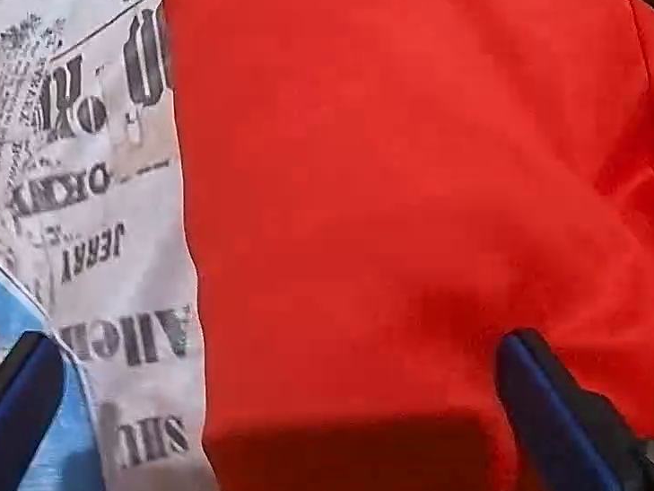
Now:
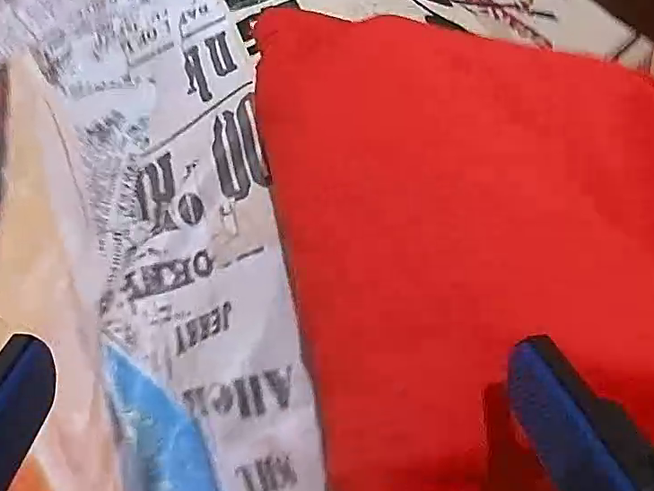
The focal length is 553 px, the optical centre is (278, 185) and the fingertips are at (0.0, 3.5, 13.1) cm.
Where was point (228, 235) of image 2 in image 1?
[130, 146]
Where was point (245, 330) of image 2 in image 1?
[137, 258]
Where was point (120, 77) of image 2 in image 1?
out of view
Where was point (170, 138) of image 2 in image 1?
[83, 40]
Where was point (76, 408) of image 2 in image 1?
out of view
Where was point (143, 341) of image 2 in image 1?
[25, 266]
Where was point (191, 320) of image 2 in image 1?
[80, 244]
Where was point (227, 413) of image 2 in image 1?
[111, 357]
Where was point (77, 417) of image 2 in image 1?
out of view
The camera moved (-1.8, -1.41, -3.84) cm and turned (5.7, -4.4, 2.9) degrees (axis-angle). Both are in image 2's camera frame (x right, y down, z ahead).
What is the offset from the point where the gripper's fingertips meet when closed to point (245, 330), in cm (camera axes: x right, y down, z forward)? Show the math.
Match in image 1: (137, 258)
Lens distortion: small
Without the rotation = (137, 258) rotated by (-5.7, 4.4, -2.9) degrees = (185, 319)
Disparity in x = 185 − 245 = -60 px
Pixels from centre = 185 − 278 = -93 px
Depth = (focal length × move right − pixels from centre × move ahead) / disparity = (553 × (-1.8) − (-93) × (-3.84)) / (-60) = (-995.4 − 357.12) / (-60) = -1352.52 / (-60) = 22.5 cm
Right of the camera ≈ -1.4 cm
Down from the camera ≈ 6.1 cm
From the fingertips = (right, down, depth) − fingertips = (-1.4, 6.1, 22.5) − (0.0, 3.5, 13.1) = (-1.4, 2.6, 9.4) cm
Between the fingers? no
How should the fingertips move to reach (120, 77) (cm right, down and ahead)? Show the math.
Match in image 1: out of view, so can't triangulate
Depth ≈ 34.1 cm
Right of the camera ≈ -10.2 cm
Down from the camera ≈ -6.9 cm
From the fingertips = (right, down, depth) − fingertips = (-10.2, -6.9, 34.1) − (0.0, 3.5, 13.1) = (-10.2, -10.4, 21.0) cm
Between the fingers? no
